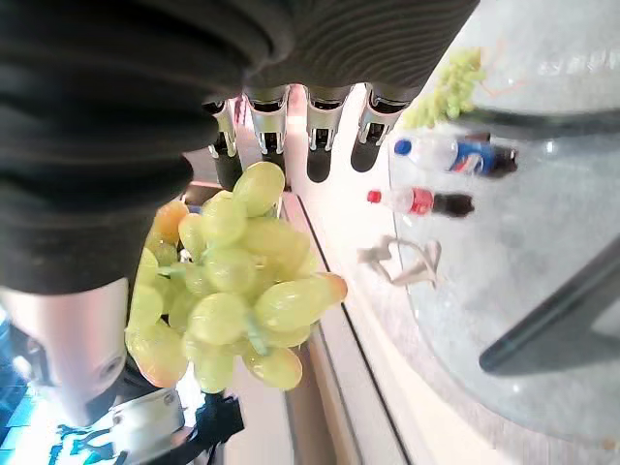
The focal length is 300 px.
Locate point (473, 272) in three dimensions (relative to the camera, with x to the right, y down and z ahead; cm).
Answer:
(36.3, 4.6, 63.8)

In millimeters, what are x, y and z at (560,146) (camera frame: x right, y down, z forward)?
(411, -163, 481)

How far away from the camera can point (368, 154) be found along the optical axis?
0.562 ft

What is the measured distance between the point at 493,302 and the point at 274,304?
0.62 metres

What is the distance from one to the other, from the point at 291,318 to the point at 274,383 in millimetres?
30

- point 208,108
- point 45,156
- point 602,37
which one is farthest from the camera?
point 602,37

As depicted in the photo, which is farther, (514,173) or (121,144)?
(514,173)

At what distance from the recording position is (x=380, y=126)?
0.15 m

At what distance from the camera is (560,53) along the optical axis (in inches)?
19.24

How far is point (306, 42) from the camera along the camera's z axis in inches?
2.73

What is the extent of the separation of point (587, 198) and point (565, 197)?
3.1 cm

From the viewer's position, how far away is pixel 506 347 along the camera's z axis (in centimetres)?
57.3

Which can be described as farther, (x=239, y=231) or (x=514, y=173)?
(x=514, y=173)

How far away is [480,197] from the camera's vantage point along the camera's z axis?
0.62 metres

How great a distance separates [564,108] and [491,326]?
395 mm

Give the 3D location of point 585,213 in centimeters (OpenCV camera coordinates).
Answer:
(42.0, -5.5, 44.9)

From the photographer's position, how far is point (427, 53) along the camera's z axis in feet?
0.27

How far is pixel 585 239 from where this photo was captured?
44.9 centimetres

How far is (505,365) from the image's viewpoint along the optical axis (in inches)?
22.83

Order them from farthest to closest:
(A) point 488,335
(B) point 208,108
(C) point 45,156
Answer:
(A) point 488,335
(B) point 208,108
(C) point 45,156

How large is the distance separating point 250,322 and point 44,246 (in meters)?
0.07

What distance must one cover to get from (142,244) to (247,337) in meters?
0.07
